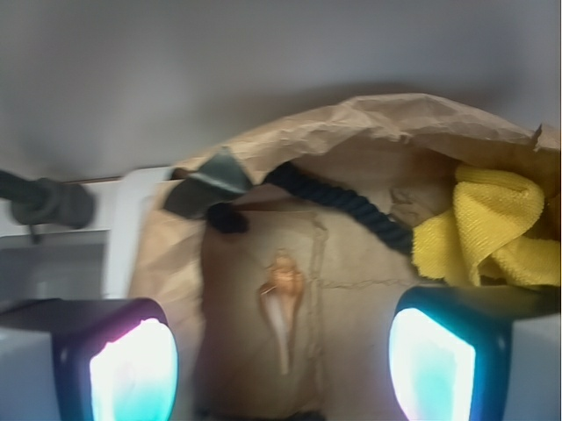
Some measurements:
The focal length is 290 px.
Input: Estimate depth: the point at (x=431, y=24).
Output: Roughly 12.3 cm.
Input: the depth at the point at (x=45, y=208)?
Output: I'd estimate 25.4 cm.
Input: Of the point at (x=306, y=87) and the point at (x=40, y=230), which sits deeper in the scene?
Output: The point at (x=40, y=230) is deeper.
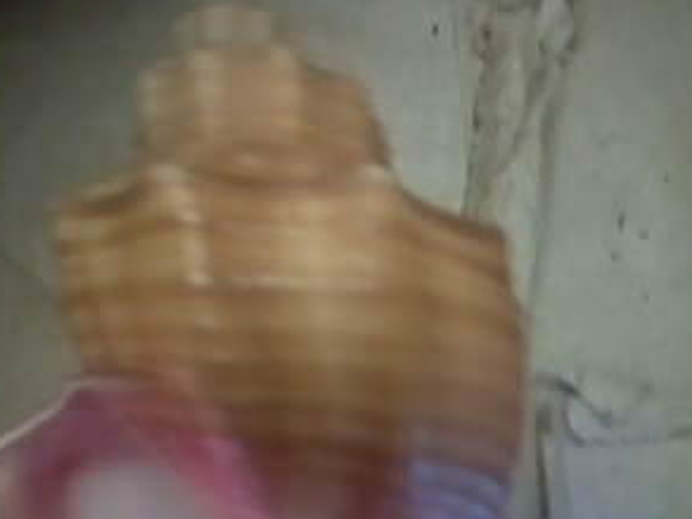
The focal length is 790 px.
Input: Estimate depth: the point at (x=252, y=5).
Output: Roughly 7.8 cm.
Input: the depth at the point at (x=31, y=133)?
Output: I'd estimate 7.5 cm.
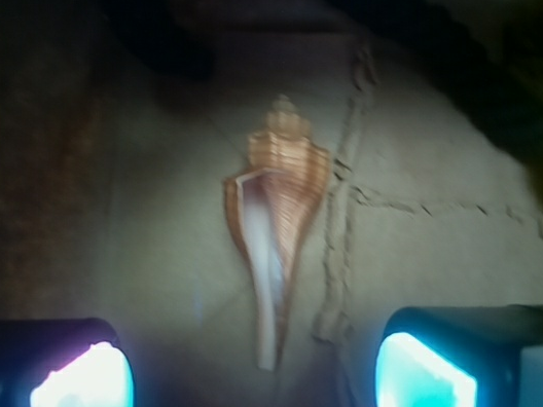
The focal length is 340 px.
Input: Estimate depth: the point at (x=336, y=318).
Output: Roughly 12.5 cm.
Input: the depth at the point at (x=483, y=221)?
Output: I'd estimate 13.1 cm.
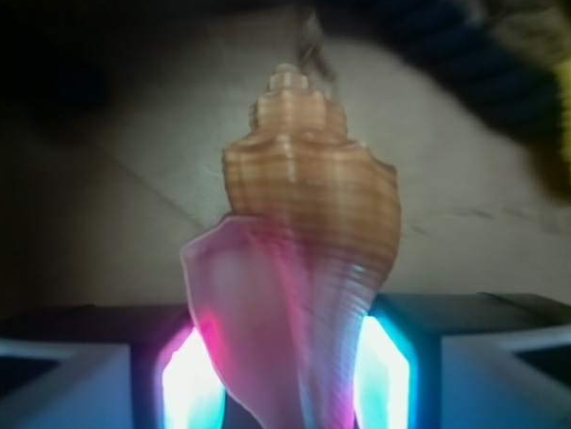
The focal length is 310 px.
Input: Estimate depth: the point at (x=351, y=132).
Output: Roughly 10.0 cm.
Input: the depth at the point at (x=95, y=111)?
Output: I'd estimate 9.4 cm.
